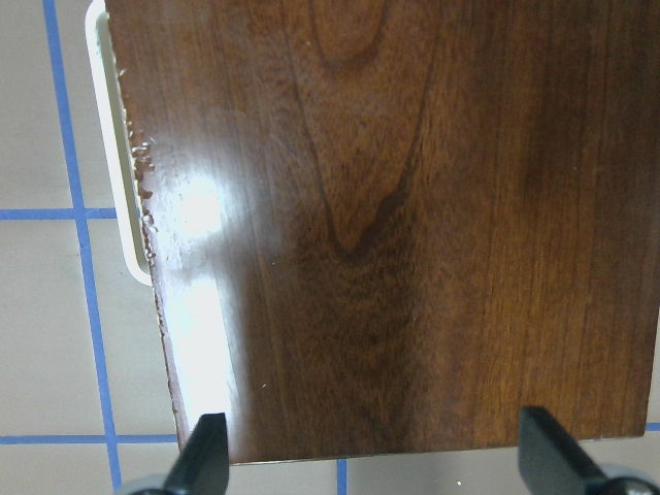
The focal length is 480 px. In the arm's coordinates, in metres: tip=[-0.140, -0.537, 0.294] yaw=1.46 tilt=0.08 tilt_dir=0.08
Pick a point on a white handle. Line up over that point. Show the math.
White handle: at (114, 155)
Where the gripper would land: (355, 326)
Offset right in the image ≈ -0.137 m
Offset up in the image ≈ 0.090 m
Image right, in the arm's axes = (cos(yaw), sin(yaw)) = (cos(1.46), sin(1.46)) = (0.111, 0.994)
Image up, in the arm's axes = (-sin(yaw), cos(yaw)) = (-0.994, 0.111)
Move = offset right * image right + offset up * image up = -0.137 * (0.111, 0.994) + 0.090 * (-0.994, 0.111) = (-0.105, -0.126) m
Target = tip + move = (-0.140, -0.537) + (-0.105, -0.126) = (-0.245, -0.663) m
Length of the move = sqrt((-0.105)^2 + (-0.126)^2) = 0.164 m
Already lined up (within 0.02 m)? 0.164 >= 0.02, so no
